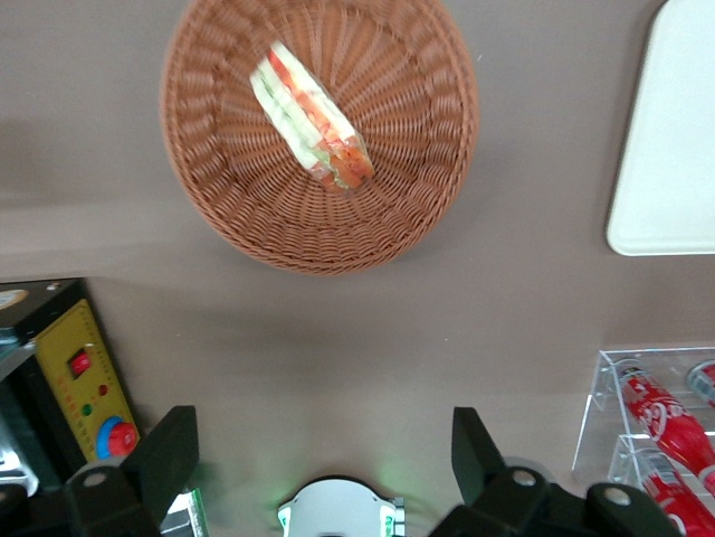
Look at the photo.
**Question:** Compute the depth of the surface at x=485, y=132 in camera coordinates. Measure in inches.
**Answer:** 17.8 inches, roughly.

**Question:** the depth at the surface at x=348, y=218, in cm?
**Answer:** Somewhere near 48.3 centimeters.

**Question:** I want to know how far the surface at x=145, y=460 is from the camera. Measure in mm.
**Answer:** It's roughly 113 millimeters from the lens.

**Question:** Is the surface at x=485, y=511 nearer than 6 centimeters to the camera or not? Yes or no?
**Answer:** No

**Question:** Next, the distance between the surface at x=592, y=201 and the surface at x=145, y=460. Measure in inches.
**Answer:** I get 19.8 inches.

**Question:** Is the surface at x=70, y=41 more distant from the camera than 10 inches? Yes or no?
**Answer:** Yes

